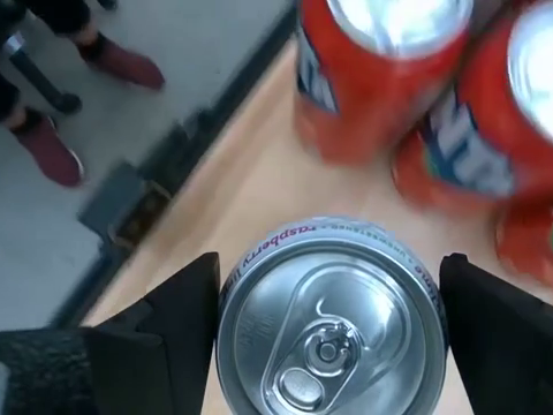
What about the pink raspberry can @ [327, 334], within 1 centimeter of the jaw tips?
no

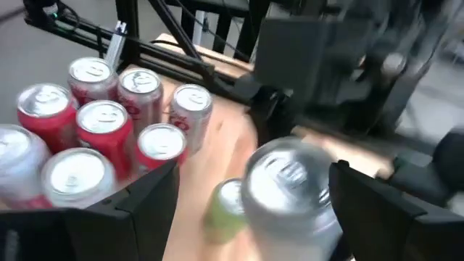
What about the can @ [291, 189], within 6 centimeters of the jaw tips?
yes

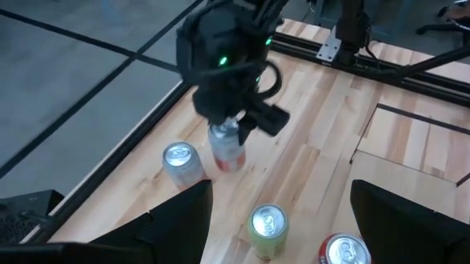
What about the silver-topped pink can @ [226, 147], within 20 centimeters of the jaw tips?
no

